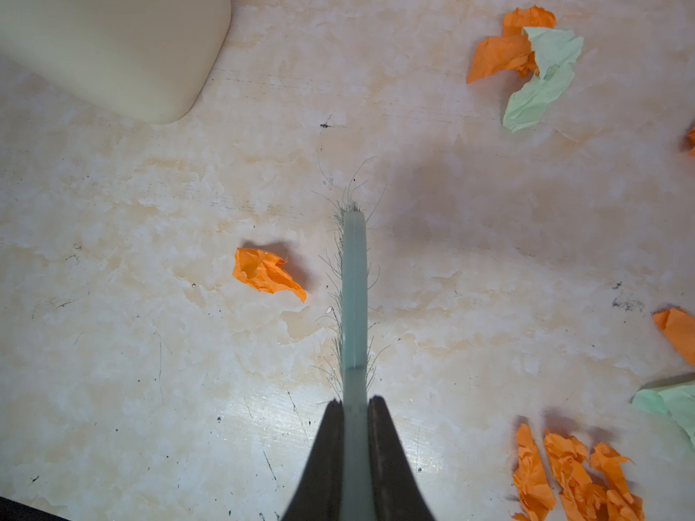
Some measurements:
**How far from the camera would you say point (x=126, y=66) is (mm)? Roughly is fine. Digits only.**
248

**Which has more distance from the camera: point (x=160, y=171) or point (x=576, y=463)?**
point (x=160, y=171)

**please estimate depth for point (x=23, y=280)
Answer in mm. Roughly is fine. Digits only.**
332

